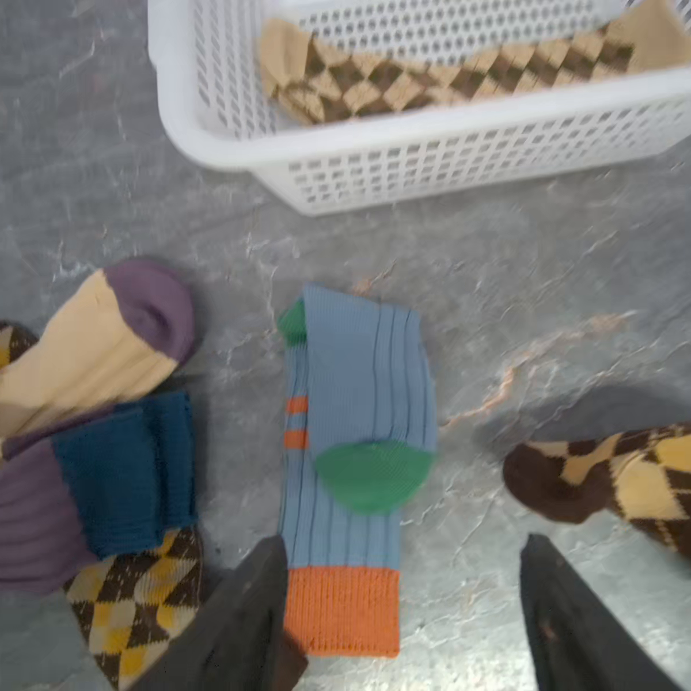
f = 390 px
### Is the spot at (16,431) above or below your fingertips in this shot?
In the shot, the spot at (16,431) is above the fingertips.

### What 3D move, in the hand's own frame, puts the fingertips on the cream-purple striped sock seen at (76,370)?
Go 19.1 cm left, 3.2 cm down and 13.8 cm forward.

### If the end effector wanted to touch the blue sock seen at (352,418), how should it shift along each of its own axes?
In the gripper's frame, the offset from the fingertips to the blue sock seen at (352,418) is 2.5 cm left, 5.6 cm down and 12.5 cm forward.

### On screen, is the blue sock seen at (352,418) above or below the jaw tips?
In the image, the blue sock seen at (352,418) is above the jaw tips.

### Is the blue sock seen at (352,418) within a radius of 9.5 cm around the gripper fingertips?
No.

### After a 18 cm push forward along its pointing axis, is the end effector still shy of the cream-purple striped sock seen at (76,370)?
No.

